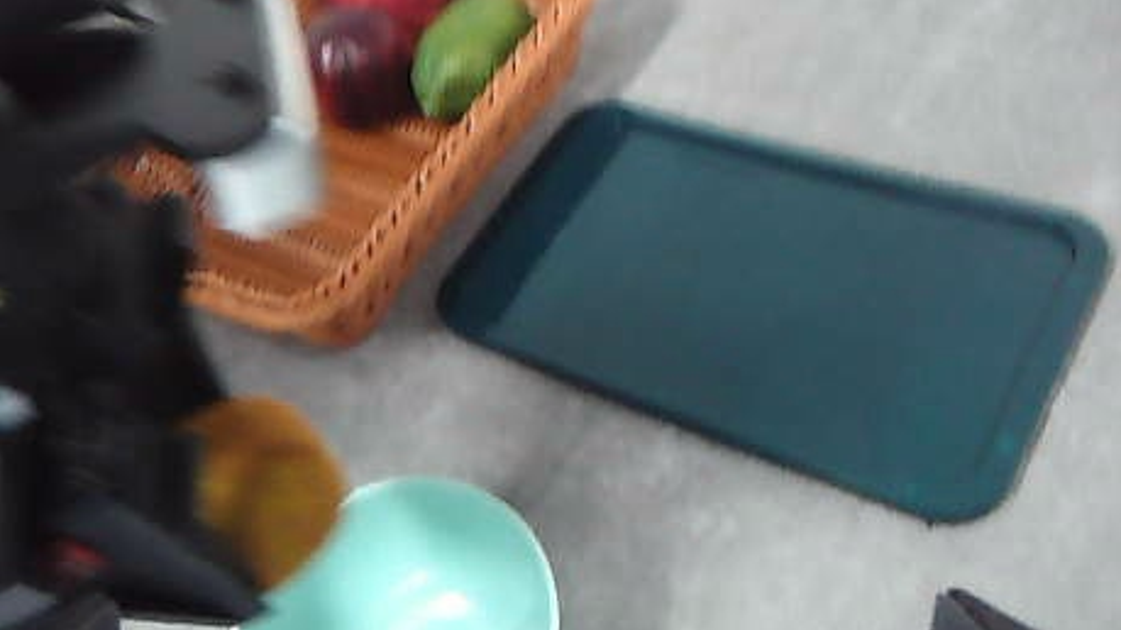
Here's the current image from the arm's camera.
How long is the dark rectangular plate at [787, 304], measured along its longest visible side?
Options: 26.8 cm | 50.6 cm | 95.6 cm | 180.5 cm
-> 26.8 cm
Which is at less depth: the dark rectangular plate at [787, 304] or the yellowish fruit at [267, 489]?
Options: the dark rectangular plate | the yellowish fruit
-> the yellowish fruit
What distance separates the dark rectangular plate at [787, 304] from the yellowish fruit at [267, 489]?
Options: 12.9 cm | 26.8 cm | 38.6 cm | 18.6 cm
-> 26.8 cm
